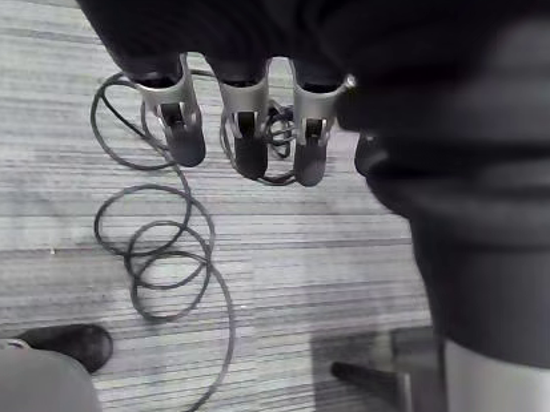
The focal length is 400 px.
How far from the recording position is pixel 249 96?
0.423 feet

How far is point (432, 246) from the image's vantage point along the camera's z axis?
6.2cm

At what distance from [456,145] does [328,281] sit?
0.632 meters

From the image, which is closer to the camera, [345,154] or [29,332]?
[29,332]

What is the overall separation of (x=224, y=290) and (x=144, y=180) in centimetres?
20.3

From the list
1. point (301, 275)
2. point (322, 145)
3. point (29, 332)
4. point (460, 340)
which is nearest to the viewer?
point (460, 340)

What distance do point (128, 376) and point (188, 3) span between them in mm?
576

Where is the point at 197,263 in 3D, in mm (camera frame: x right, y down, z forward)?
(-114, 88, 609)

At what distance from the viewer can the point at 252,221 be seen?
2.124 ft

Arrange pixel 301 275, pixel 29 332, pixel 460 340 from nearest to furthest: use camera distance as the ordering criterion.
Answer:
pixel 460 340, pixel 29 332, pixel 301 275

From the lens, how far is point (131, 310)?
0.569m

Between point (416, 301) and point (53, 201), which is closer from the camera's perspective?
point (53, 201)

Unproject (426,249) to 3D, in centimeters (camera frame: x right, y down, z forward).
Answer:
(2.4, 0.7, 6.4)

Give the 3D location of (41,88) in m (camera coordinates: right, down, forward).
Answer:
(-0.327, -0.165, 0.594)

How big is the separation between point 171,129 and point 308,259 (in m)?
0.534

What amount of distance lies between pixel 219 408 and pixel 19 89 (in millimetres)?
527

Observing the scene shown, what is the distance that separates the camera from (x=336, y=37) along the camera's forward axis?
67 mm

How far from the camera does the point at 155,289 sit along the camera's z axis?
58.4 centimetres

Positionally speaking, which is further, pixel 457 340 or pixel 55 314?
pixel 55 314

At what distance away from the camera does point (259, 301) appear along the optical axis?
0.625m

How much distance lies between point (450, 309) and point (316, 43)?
5.6cm

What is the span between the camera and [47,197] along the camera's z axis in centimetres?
56.7

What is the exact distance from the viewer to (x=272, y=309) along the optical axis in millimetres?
628
